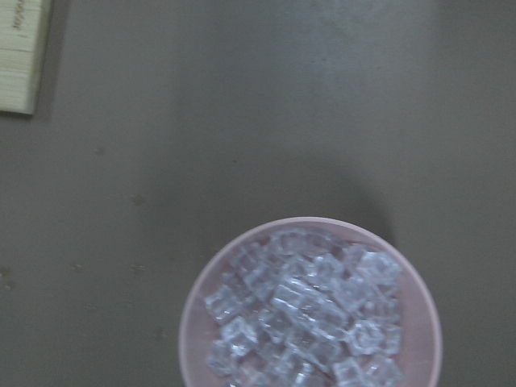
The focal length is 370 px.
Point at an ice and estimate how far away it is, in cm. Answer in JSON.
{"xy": [366, 336], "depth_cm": 32.5}
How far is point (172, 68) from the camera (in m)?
0.400
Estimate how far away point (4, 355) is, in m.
0.410
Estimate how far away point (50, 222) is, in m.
0.409
